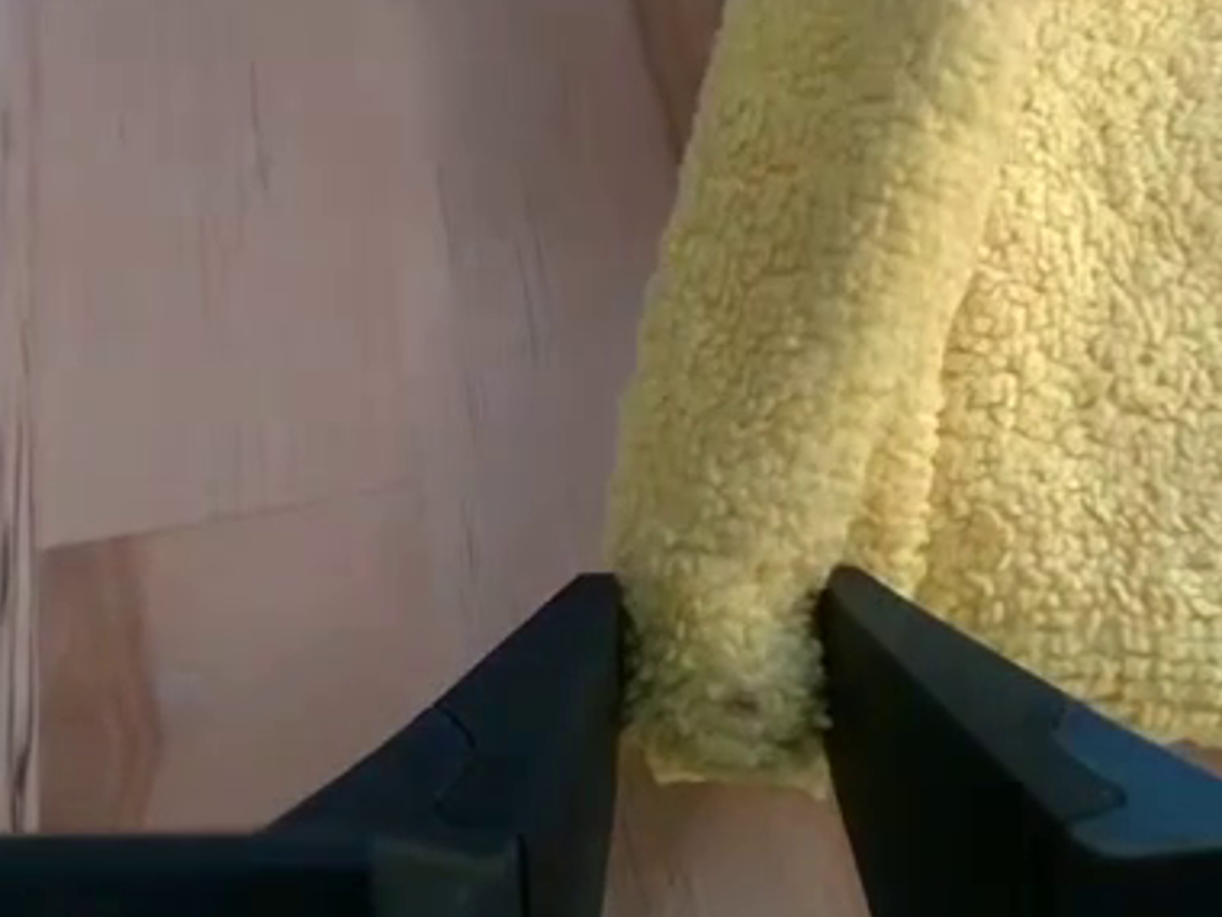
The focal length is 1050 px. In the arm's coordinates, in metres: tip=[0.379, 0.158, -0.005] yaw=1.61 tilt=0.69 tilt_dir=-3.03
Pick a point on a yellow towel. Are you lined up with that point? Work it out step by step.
Yellow towel: at (1143, 326)
Spot straight below the gripper: (726, 615)
Offset right in the image ~ 0.052 m
Offset up in the image ~ 0.037 m
Image right, in the arm's axes = (cos(yaw), sin(yaw)) = (cos(1.61), sin(1.61)) = (-0.039, 0.999)
Image up, in the arm's axes = (-sin(yaw), cos(yaw)) = (-0.999, -0.039)
Move = offset right * image right + offset up * image up = 0.052 * (-0.039, 0.999) + 0.037 * (-0.999, -0.039) = (-0.039, 0.051) m
New position = tip + move = (0.379, 0.158) + (-0.039, 0.051) = (0.340, 0.209) m
Distance to move = sqrt((-0.039)**2 + 0.051**2) = 0.064 m
Lined up (within 0.02 m)? 0.064 >= 0.02, so no
